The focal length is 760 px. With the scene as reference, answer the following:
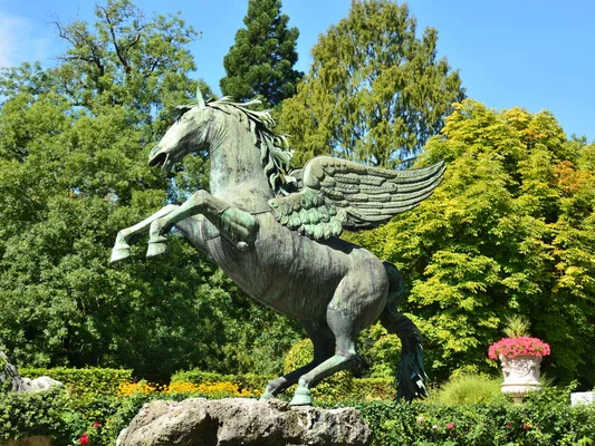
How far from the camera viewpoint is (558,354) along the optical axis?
20948mm

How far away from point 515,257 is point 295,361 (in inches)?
259

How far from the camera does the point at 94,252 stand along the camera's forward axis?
19.6 m

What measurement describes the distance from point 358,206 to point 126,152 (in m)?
16.9

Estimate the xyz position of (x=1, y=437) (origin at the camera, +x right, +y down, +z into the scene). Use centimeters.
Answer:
(-363, 264, 937)

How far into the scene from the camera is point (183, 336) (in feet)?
71.2

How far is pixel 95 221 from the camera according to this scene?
2021cm

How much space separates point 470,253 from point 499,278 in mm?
1024

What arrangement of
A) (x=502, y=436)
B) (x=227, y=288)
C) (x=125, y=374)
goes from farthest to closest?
1. (x=227, y=288)
2. (x=125, y=374)
3. (x=502, y=436)

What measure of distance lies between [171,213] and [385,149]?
79.4 ft

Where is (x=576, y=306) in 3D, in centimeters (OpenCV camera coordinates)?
(777, 231, 2131)

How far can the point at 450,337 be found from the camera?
19.8m

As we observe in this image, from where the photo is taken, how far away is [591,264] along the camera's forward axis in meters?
21.3

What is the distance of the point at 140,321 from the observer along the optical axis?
20.9 metres

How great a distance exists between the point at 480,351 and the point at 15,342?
12.0m

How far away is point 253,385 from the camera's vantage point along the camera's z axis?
2040 centimetres

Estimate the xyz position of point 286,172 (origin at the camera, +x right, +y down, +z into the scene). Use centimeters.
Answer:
(-10, -45, 682)

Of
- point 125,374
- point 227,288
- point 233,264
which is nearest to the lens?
point 233,264

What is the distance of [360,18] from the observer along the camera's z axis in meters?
32.3

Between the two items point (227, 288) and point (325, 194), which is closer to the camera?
point (325, 194)

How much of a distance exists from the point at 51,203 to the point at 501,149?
13328mm

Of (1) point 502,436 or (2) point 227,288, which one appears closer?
(1) point 502,436

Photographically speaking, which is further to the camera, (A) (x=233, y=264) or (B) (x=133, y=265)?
(B) (x=133, y=265)
